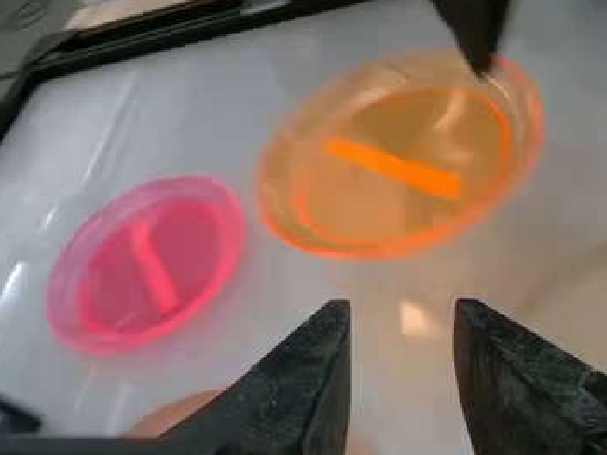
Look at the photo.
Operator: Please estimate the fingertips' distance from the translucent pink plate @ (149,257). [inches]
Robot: Something like 14.0 in.
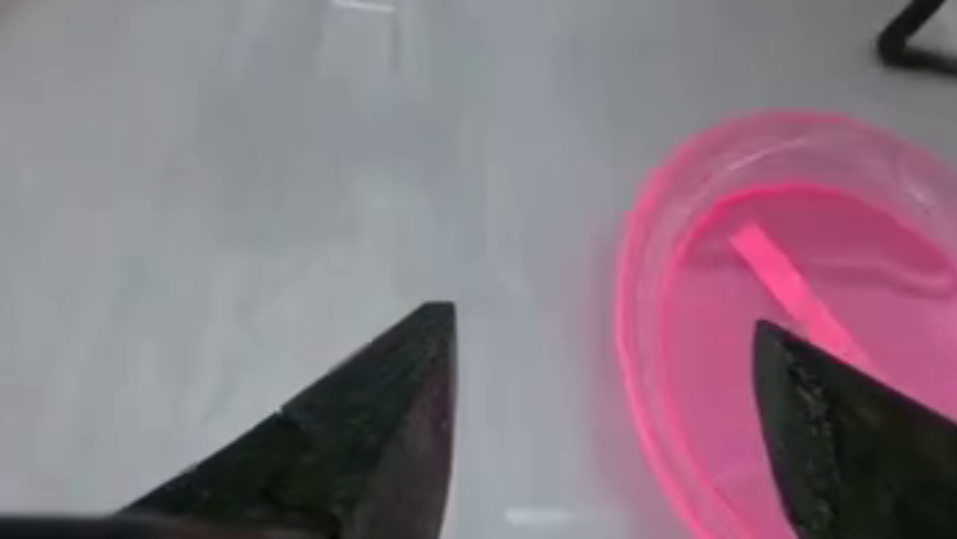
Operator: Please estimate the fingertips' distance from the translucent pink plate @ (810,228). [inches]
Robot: Something like 7.0 in.
